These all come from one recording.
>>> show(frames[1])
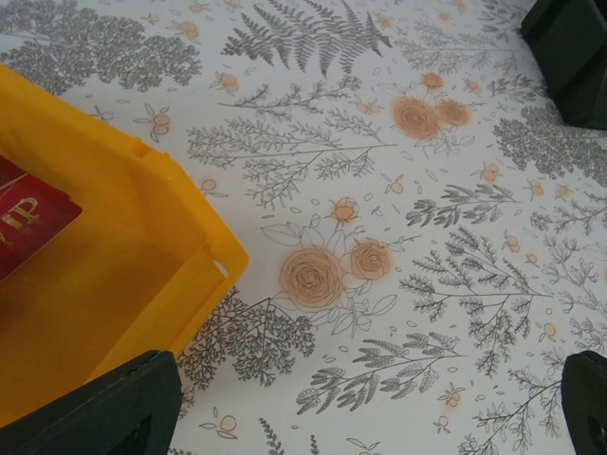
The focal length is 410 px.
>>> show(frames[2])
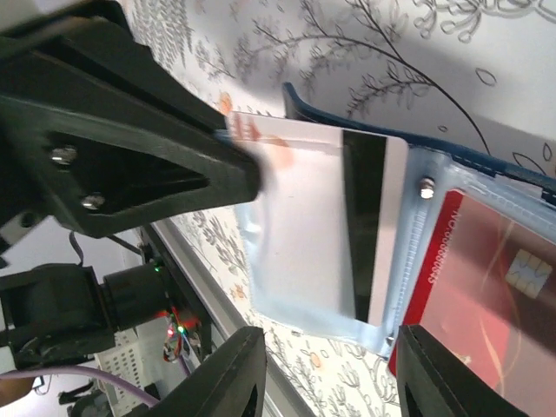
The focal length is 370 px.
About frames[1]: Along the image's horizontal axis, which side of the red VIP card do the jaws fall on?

right

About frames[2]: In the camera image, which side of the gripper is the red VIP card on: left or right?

right

